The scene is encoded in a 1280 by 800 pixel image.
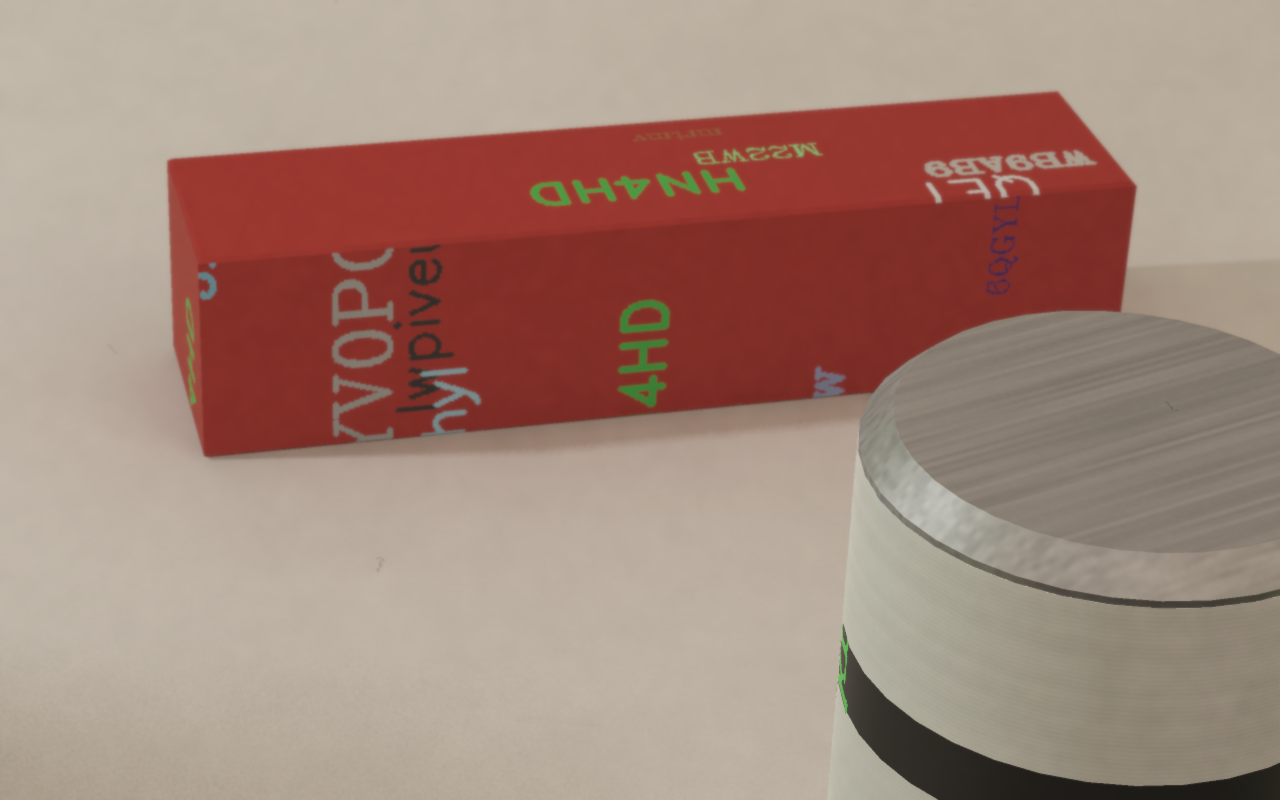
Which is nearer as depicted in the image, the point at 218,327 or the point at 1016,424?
the point at 1016,424

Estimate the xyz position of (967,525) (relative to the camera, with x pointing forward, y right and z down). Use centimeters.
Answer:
(39.7, 3.8, 1.5)

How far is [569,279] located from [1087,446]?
233 millimetres

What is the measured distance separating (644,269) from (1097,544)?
25.2cm

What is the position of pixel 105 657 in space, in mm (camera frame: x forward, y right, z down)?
(575, -91, 44)

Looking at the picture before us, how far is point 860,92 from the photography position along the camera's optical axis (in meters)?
0.783

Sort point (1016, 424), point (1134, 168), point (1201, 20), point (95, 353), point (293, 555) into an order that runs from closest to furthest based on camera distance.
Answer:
point (1016, 424), point (293, 555), point (95, 353), point (1134, 168), point (1201, 20)

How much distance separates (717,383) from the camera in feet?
2.139

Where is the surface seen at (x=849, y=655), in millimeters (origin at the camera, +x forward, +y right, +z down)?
(425, 26, 32)

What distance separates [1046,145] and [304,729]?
20.1 centimetres

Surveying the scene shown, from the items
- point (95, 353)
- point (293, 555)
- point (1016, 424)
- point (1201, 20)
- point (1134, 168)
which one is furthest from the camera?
point (1201, 20)

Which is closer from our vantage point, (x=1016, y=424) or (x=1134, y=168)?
(x=1016, y=424)

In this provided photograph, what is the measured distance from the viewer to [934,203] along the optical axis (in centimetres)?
64.4

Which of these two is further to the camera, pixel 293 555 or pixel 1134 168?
pixel 1134 168

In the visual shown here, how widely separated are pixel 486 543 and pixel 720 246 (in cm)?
7.4

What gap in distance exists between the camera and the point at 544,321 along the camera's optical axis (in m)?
0.635

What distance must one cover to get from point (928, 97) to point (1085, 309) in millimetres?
130

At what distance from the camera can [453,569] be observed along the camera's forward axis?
603mm

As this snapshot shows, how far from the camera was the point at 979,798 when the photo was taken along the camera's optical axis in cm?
40.9

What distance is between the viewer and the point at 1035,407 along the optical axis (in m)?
0.418

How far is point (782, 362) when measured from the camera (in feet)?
2.144

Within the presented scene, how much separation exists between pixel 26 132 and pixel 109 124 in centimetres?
1.8

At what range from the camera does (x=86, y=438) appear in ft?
2.089
